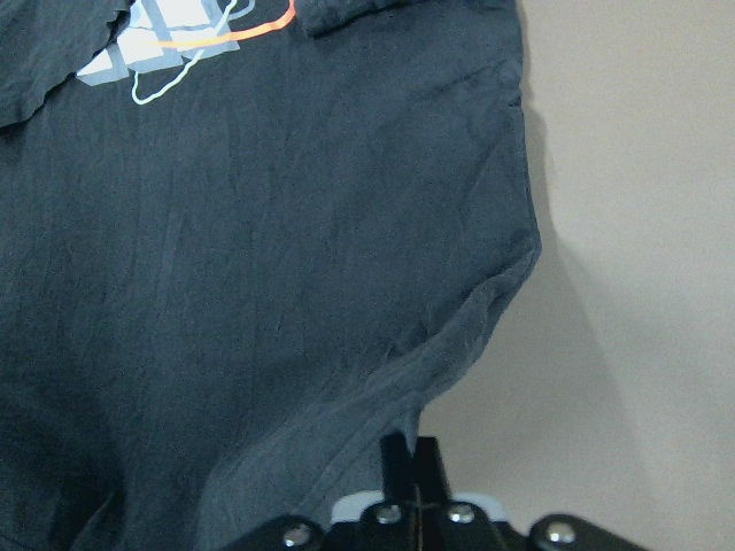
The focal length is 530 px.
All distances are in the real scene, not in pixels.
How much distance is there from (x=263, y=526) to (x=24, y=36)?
2.188ft

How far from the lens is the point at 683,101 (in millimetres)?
328

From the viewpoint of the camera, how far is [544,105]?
35.7 cm

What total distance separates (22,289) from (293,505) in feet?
1.091

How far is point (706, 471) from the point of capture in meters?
0.264

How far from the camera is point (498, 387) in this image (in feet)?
1.014

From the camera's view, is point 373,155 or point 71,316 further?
point 71,316

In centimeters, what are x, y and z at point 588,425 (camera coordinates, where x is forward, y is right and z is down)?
(28.8, 11.9, 8.2)

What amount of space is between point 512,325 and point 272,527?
0.235 metres

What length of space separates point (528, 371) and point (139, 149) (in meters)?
0.363

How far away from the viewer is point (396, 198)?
1.211 feet

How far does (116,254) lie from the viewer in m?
0.424

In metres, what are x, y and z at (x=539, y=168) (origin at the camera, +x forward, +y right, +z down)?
(0.343, 0.110, -0.068)

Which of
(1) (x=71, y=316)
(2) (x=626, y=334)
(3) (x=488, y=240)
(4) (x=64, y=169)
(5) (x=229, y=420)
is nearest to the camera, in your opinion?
(2) (x=626, y=334)

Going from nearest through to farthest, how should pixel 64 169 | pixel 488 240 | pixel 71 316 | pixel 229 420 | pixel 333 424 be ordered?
pixel 333 424 → pixel 488 240 → pixel 229 420 → pixel 71 316 → pixel 64 169

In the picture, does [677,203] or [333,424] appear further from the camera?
[677,203]

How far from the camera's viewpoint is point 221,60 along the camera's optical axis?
1.512ft

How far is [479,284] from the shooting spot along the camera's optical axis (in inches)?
12.96

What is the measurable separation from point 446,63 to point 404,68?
31 mm

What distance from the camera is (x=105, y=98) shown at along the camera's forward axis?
0.494 m

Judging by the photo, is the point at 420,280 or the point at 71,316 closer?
the point at 420,280

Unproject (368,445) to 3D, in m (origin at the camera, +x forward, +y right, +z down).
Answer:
(0.193, 0.000, 0.063)

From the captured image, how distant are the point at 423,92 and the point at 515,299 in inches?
6.68
